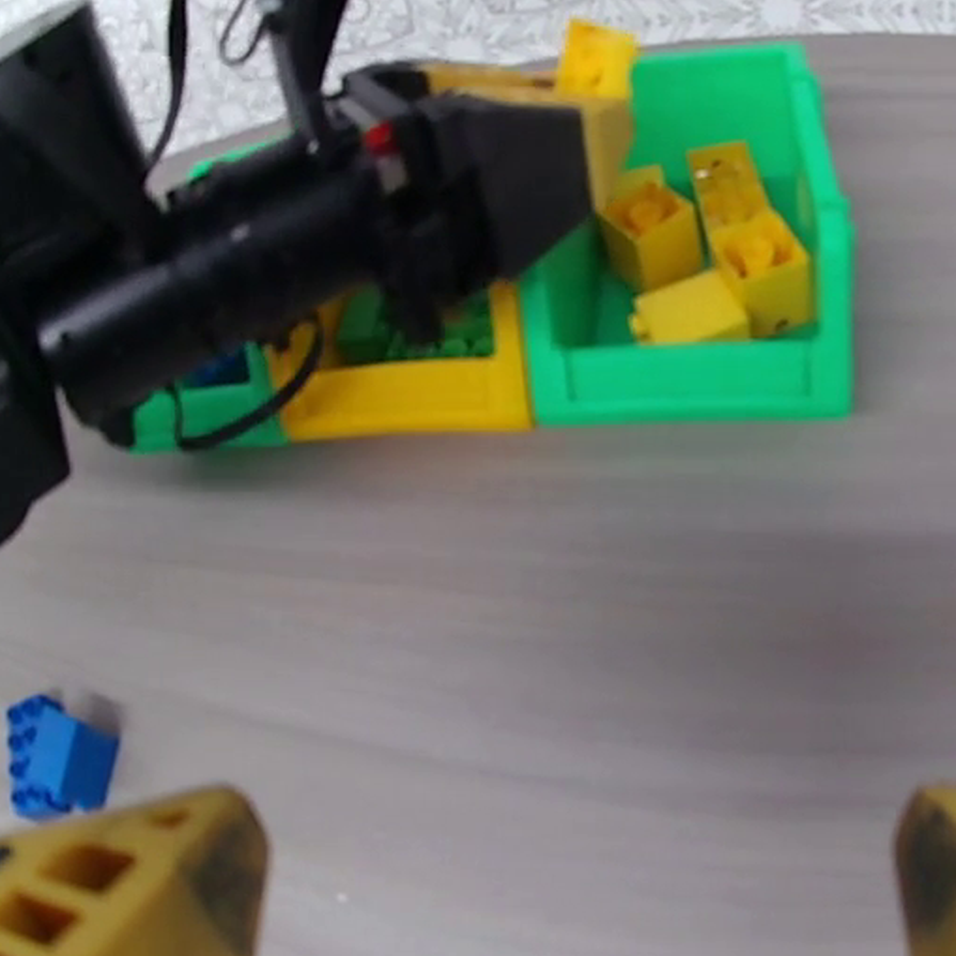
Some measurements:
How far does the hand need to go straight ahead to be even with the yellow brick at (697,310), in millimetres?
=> 241
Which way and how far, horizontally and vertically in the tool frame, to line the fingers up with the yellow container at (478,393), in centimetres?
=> left: 4.5, down: 3.5
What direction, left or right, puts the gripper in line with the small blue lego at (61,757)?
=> left
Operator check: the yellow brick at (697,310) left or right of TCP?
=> right
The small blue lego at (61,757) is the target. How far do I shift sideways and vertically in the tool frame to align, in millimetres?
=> left: 246, down: 168
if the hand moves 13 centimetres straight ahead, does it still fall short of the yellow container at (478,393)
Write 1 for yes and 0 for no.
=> 1
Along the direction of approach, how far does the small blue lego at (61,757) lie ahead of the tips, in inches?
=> 4.9
